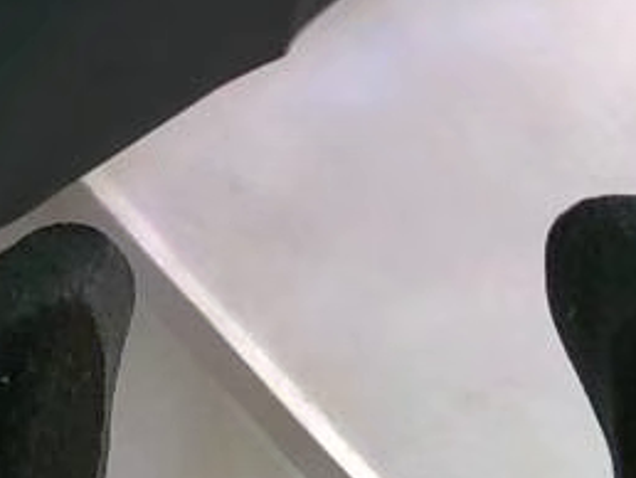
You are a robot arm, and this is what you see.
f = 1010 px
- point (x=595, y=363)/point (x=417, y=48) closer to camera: Point (x=595, y=363).
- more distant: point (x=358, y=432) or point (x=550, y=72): Point (x=358, y=432).
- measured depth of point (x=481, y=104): 58.0 centimeters.
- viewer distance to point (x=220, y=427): 91.0 centimeters.
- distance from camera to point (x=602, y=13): 50.3 centimeters.
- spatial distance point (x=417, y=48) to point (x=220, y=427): 44.9 centimeters.
